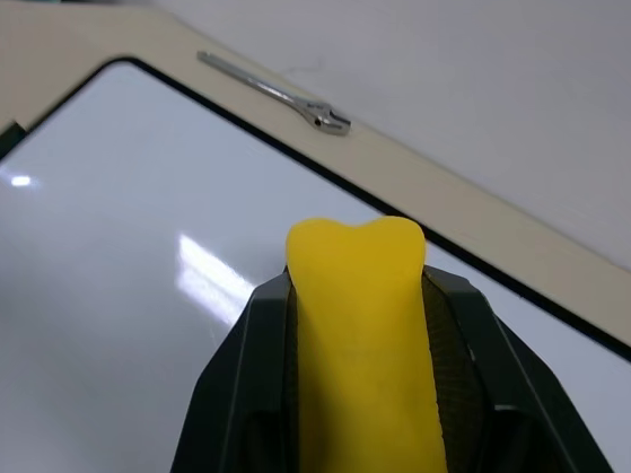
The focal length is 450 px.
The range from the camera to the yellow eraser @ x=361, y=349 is 8.8 centimeters.
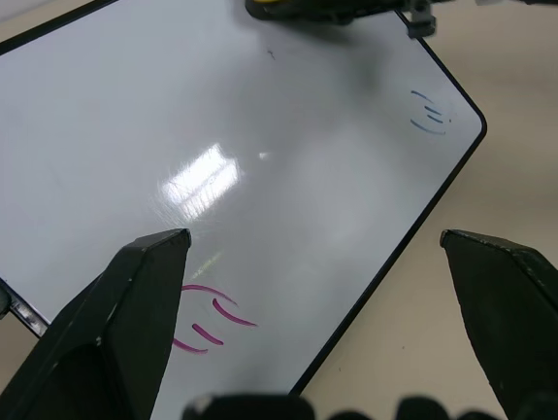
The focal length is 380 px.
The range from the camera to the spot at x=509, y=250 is 7.6 centimeters.
